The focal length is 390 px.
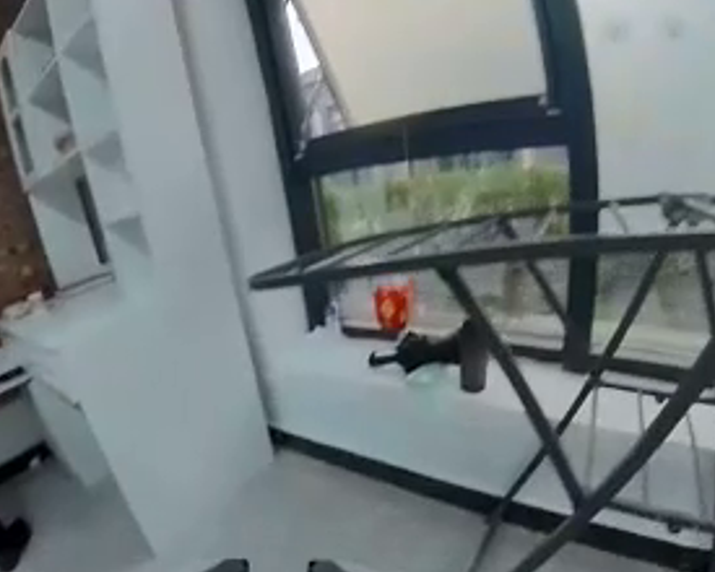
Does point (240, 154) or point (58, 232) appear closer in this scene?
point (240, 154)

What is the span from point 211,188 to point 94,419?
74.8 cm

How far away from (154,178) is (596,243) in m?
1.000

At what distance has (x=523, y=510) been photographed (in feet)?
3.212

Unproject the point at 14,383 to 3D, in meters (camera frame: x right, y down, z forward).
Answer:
(-1.219, 0.299, 1.045)

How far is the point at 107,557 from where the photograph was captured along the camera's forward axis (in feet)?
2.899

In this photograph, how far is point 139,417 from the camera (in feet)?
2.958

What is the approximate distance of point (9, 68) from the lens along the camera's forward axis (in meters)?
1.162

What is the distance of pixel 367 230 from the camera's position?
1471 mm

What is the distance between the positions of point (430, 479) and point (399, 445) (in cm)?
14.3

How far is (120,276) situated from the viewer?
1.142 meters

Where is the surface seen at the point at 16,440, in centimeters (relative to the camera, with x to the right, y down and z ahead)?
(-159.9, 67.3, 132.0)

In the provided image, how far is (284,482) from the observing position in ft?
4.063

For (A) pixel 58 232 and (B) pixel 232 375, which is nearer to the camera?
(B) pixel 232 375

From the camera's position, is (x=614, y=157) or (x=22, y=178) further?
(x=22, y=178)

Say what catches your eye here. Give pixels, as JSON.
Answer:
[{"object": "window", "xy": [430, 6]}]

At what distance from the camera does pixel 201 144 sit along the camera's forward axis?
111.2cm

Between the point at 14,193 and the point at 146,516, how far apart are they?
1558 mm
